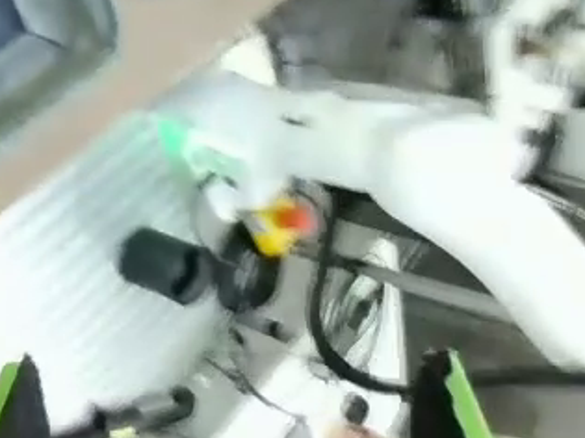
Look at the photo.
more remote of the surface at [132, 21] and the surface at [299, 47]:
the surface at [299, 47]
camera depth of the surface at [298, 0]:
224 cm
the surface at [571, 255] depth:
68 cm
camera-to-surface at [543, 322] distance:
69 cm
